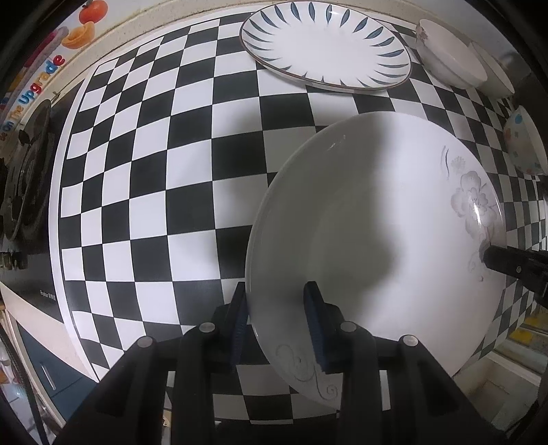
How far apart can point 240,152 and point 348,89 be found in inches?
5.17

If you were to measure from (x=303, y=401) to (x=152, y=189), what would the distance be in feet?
0.869

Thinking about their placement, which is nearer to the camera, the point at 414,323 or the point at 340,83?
the point at 414,323

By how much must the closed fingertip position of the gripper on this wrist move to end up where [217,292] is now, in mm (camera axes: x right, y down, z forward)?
(-49, 18, 41)

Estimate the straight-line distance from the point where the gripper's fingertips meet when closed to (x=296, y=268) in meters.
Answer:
0.020

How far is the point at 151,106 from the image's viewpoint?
7.04 inches

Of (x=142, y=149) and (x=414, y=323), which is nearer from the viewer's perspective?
(x=414, y=323)

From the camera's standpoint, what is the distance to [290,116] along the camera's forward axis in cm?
17.6

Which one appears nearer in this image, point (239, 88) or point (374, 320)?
point (374, 320)

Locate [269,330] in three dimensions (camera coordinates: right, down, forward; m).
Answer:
(-0.003, 0.060, 0.118)

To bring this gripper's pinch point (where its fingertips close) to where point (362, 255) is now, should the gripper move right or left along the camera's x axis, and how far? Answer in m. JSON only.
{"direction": "right", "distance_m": 0.072}

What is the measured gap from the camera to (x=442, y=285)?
151mm

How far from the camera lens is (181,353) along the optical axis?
6.2 cm

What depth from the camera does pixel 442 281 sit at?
0.151 metres

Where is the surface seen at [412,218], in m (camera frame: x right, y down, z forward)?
(0.124, -0.012, 0.158)

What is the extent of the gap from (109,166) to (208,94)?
0.139 meters

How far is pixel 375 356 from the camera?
2.34 inches

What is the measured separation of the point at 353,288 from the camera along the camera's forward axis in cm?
15.8

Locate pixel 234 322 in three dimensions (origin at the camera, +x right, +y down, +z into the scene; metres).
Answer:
(-0.018, 0.041, 0.087)

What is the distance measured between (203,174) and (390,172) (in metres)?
0.163

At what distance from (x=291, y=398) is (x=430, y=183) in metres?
0.250

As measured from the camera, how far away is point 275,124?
0.577 feet

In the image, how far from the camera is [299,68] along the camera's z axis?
0.176 m

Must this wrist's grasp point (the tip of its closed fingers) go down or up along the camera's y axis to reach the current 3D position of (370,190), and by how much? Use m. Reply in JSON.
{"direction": "up", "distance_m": 0.069}

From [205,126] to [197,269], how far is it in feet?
0.442
